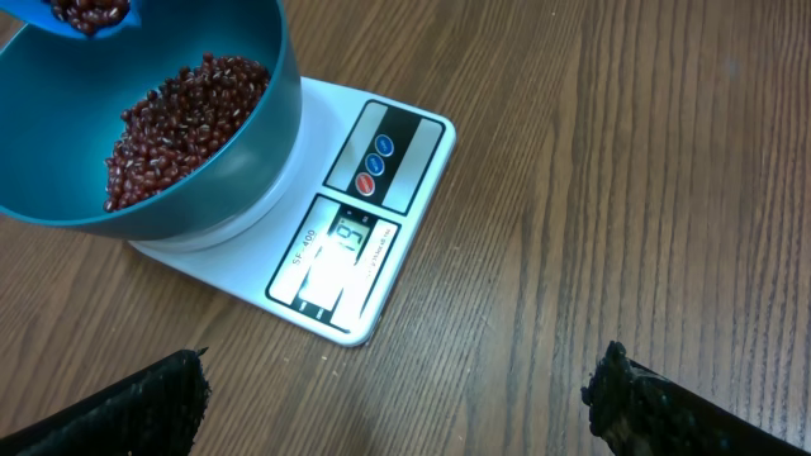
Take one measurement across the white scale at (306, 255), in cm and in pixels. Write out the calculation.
Actual size ~ 15.0 cm
Edge pixels: (246, 300), (344, 87)
Size in pixels = sqrt((344 - 246)**2 + (300 - 87)**2) = 234 px
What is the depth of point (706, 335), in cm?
20.4
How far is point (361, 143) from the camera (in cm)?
25.9
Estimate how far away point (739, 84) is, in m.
0.254
